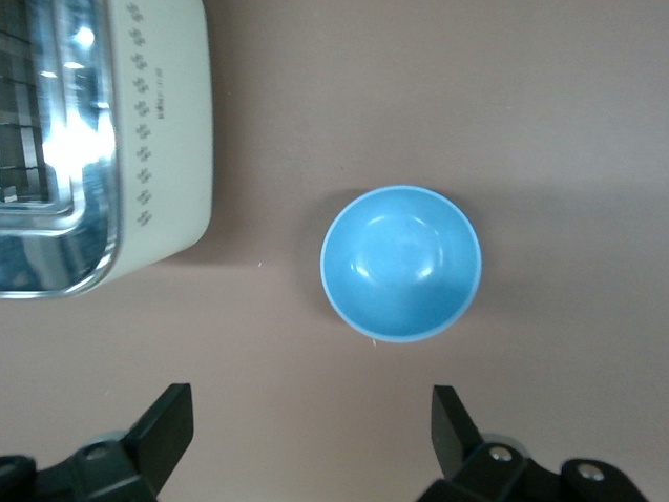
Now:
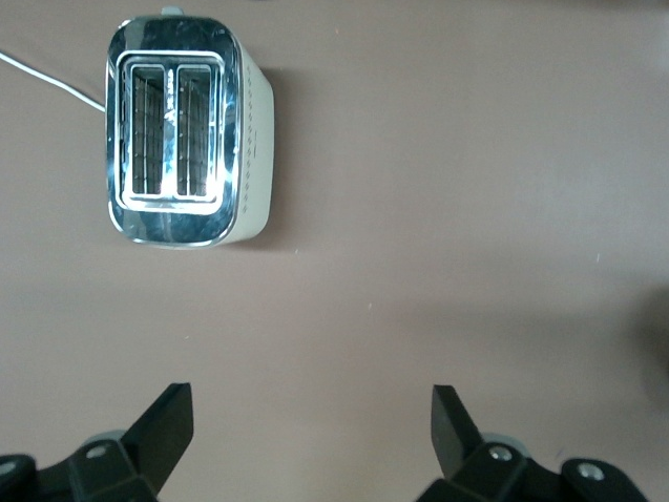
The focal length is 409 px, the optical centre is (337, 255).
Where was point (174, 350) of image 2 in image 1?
[90, 413]
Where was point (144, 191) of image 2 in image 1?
out of view
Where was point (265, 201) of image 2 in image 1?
[199, 192]
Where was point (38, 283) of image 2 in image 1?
out of view
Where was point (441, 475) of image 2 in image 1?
on the gripper
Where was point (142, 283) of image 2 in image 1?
[29, 319]
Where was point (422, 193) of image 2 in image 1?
[454, 169]
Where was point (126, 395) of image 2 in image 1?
hidden
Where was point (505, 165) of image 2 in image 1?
[587, 119]
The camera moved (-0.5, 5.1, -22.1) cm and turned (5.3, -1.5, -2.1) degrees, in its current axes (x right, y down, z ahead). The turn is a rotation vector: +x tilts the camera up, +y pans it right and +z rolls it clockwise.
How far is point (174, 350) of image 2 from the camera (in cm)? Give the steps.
In image 1: (90, 413)
Lens distortion: small
With the camera's turn undone = (90, 413) rotated by (-5.3, 1.5, 2.1) degrees = (88, 446)
Parallax in y = 446 - 350 = 96 px
Pixels from centre = 446 - 255 = 191 px
Depth = (focal length × move down - pixels from centre × move ahead) / parallax = (409 × 5.1 - 191 × (-22.1)) / 96 = (2085.9 - (-4221.1)) / 96 = 6307 / 96 = 65.7 cm
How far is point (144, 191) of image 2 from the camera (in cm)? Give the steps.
In image 1: out of view, so can't triangulate
Depth by eye ≈ 47.4 cm
